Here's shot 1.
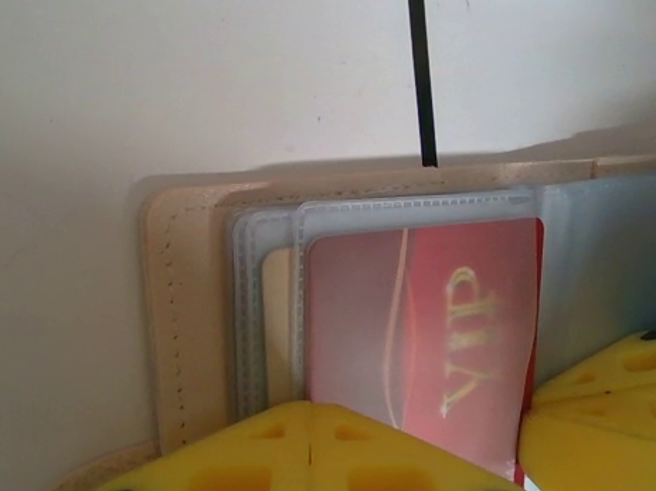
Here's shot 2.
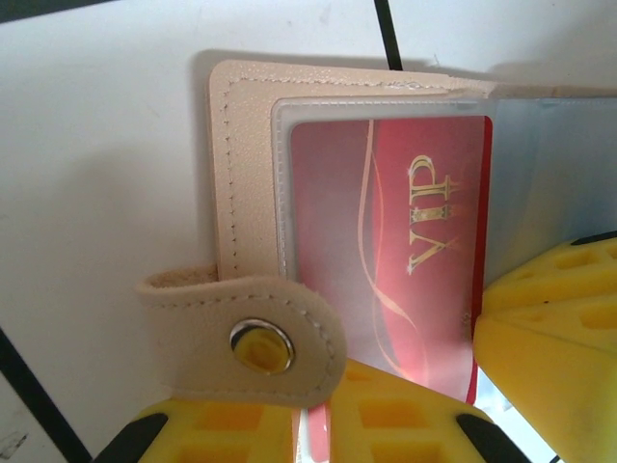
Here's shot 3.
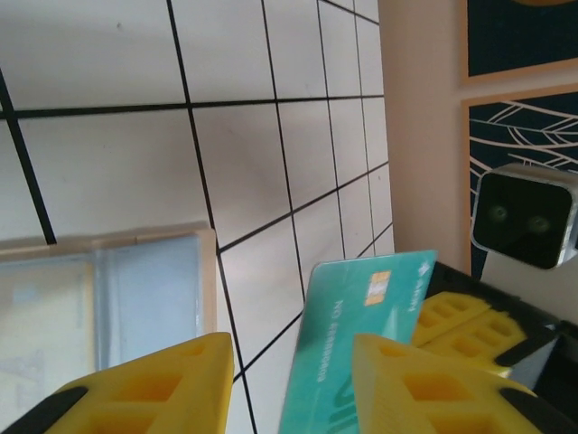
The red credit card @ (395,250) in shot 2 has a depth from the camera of 9.2 cm.
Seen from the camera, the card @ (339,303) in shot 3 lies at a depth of 10.1 cm.
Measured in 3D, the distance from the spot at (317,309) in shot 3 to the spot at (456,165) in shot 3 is 53.4 cm.
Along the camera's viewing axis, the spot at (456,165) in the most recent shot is 55.3 cm out.
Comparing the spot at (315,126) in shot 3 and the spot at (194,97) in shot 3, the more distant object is the spot at (315,126) in shot 3.
